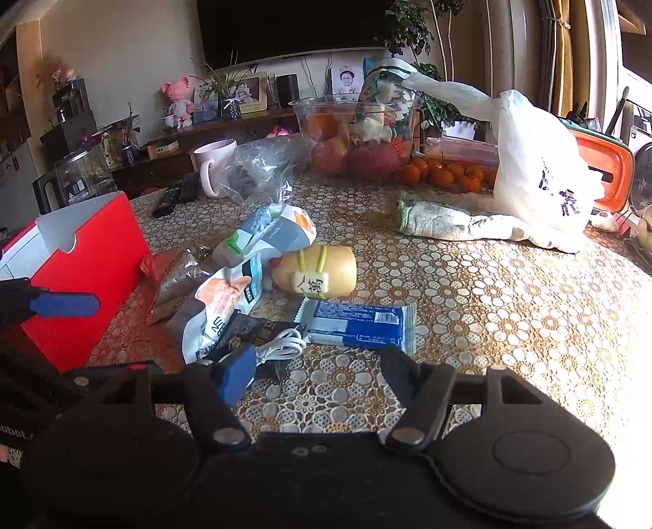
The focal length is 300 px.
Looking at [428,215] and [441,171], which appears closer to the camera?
[428,215]

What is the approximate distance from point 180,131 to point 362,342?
195.7 cm

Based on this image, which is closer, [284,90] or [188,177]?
[188,177]

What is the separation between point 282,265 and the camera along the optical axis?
26.2cm

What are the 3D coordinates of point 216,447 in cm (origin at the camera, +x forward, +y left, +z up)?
(5.2, 2.1, -3.4)

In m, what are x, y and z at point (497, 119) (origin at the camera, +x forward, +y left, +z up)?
(0.303, -0.228, 0.204)

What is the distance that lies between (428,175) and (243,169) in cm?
31.3

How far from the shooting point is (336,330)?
9.16 inches

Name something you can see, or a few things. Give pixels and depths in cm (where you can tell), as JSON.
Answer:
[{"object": "white bag", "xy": [537, 171], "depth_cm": 28.7}, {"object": "yellow toy", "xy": [320, 270], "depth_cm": 25.3}, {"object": "white pouch", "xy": [265, 232], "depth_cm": 31.0}, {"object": "white cable", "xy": [281, 346]}, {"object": "open red box", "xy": [85, 280], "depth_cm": 25.0}, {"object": "blue wrapper", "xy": [359, 323], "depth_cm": 23.5}]

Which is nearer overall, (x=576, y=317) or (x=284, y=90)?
(x=576, y=317)

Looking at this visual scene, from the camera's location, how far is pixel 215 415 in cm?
6.2

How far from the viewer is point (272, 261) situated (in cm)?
26.9

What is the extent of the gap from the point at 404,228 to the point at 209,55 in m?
1.923

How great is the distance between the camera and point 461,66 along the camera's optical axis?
1238mm

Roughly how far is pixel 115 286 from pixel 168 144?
182.2 cm

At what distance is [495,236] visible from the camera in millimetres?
327

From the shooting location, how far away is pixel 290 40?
1.375m

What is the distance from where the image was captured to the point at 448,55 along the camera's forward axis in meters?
1.210
